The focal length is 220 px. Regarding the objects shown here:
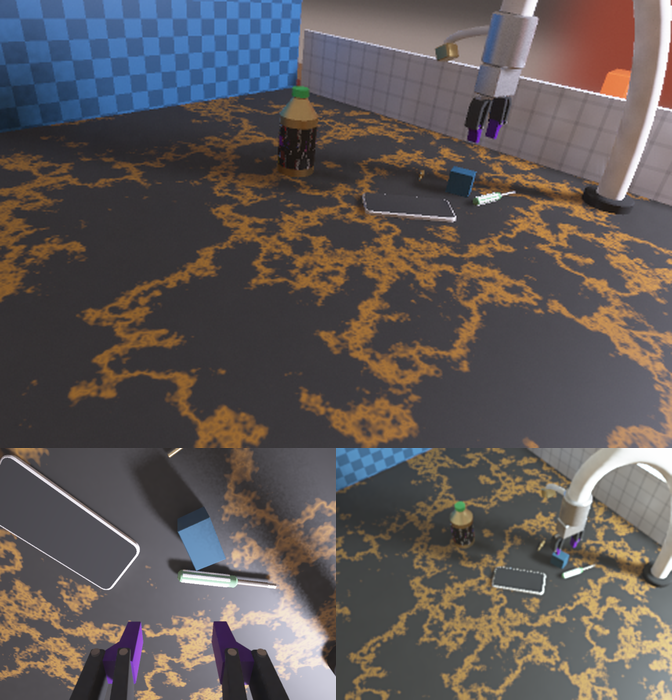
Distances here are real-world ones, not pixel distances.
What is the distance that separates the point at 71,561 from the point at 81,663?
0.19m

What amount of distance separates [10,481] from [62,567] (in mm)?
99

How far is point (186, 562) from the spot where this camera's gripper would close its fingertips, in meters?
0.12

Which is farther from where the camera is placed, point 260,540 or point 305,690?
point 305,690

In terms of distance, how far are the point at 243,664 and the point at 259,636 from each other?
0.21 m

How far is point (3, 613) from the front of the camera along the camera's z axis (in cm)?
29.8

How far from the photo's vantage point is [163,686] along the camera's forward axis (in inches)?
14.19

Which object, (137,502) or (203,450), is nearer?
(203,450)

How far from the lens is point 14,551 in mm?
252

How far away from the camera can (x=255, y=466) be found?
20.1cm

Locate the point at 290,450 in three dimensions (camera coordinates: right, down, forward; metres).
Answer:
(0.110, -0.110, 0.194)

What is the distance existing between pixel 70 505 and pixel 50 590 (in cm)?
12.0

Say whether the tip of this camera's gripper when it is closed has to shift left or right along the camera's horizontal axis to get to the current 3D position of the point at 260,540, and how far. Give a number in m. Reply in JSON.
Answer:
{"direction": "right", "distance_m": 0.094}

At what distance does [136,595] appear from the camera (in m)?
0.28

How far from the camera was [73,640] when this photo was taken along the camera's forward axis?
0.32 meters

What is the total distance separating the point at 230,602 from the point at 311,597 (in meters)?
0.10

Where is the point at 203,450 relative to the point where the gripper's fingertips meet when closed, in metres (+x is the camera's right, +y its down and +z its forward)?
(0.026, -0.151, 0.053)

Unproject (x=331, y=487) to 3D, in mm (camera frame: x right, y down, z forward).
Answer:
(156, -83, 207)

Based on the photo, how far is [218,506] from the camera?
0.22m

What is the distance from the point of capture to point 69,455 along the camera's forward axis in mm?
203

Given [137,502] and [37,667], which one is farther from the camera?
[37,667]

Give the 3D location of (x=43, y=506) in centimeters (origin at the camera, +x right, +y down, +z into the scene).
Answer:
(-12.5, -6.7, 21.8)

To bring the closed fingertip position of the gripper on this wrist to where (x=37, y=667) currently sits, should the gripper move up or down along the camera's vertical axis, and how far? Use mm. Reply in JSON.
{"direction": "down", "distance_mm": 112}

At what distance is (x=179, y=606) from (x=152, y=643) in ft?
0.26

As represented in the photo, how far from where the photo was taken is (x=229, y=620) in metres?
0.29
